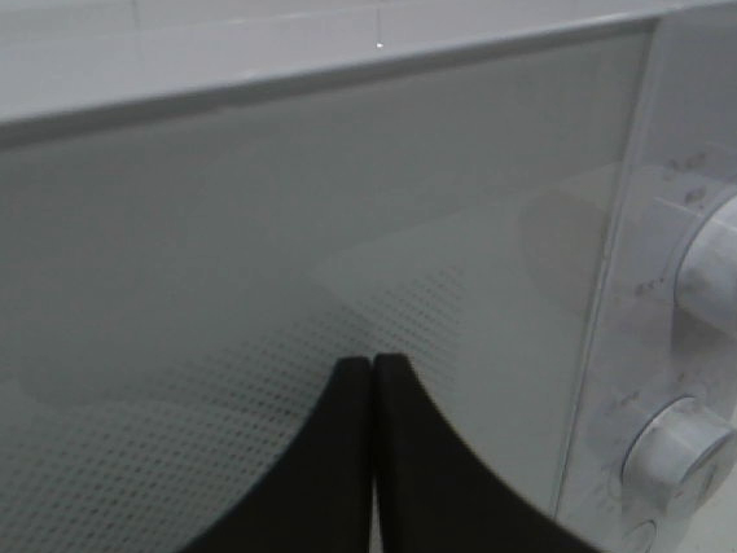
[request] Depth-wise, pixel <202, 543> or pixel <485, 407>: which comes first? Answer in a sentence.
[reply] Between pixel <485, 407> and pixel <202, 543>, the nearer to the camera turns out to be pixel <202, 543>.
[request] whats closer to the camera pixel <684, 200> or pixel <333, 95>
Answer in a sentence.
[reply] Of pixel <333, 95> and pixel <684, 200>, the one nearer the lens is pixel <333, 95>.
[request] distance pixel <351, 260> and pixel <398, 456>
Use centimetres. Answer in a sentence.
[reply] The real-world distance between pixel <351, 260> and pixel <398, 456> is approximately 3.8 cm.
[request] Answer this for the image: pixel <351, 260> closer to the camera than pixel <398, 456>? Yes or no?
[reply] no
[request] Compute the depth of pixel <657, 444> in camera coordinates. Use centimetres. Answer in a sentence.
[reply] From the viewpoint of this photo, pixel <657, 444> is 19.1 cm away.
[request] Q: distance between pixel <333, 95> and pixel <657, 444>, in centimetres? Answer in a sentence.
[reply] The straight-line distance between pixel <333, 95> and pixel <657, 444> is 15.2 cm.
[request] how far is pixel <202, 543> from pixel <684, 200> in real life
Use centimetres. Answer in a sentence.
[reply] Going straight from pixel <684, 200> to pixel <202, 543> covers 13.7 cm.
